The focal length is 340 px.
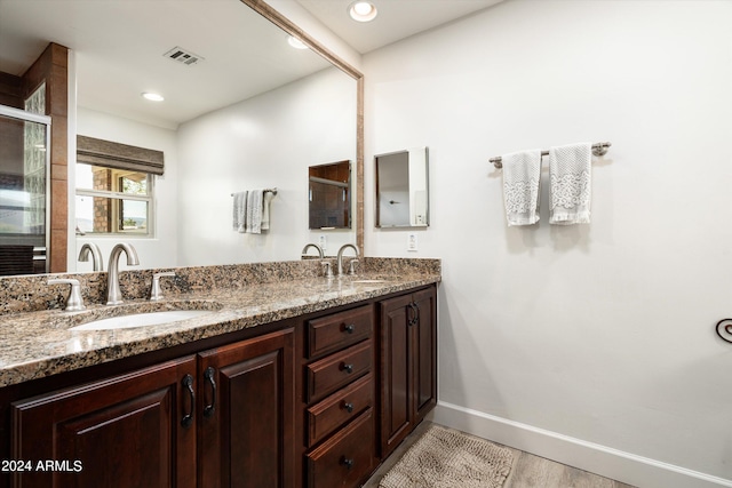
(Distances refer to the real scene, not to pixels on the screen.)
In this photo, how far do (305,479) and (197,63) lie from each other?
176 centimetres

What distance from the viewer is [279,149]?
6.47 ft

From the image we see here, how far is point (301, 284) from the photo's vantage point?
1.84 meters

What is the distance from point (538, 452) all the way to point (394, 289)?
3.97 feet

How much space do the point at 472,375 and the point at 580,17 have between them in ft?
6.63

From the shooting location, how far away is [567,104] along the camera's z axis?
1.77 metres

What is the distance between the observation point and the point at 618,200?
5.41 ft

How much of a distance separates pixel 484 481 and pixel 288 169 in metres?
1.91

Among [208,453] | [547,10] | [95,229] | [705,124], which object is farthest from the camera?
[547,10]

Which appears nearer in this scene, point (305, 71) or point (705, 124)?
point (705, 124)

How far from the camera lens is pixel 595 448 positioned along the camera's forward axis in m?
1.69

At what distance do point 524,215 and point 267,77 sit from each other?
1573 millimetres

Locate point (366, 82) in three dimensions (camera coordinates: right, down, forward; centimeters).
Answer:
(0, -118, 249)

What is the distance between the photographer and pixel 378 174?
2402 mm

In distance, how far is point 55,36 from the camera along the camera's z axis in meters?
1.15

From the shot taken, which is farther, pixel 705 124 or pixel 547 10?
pixel 547 10

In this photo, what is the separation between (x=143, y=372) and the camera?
0.75 m

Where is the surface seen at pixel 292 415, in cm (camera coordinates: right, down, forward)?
(-24, 56, 110)

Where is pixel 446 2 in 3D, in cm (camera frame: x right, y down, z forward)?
(46, -138, 195)

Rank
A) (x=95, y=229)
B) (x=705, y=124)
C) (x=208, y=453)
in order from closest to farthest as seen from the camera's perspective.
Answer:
(x=208, y=453), (x=95, y=229), (x=705, y=124)

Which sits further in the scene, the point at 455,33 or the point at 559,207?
the point at 455,33

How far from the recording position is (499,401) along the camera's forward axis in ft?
6.41

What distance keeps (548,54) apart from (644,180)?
0.83 m
